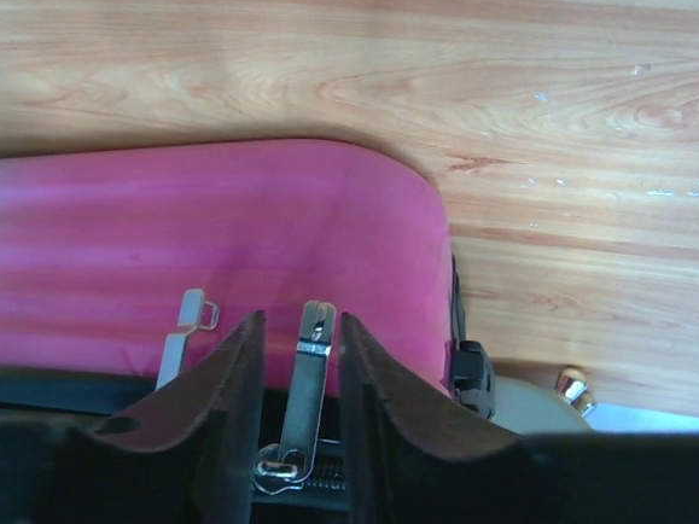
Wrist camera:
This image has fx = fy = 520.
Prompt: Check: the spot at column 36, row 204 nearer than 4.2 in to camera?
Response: no

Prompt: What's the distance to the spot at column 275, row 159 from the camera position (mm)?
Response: 185

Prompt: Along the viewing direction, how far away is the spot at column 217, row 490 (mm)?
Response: 64

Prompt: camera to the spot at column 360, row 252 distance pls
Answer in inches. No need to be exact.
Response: 7

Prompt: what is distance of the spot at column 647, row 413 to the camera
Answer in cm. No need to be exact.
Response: 66

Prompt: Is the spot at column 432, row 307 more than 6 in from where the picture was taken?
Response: yes

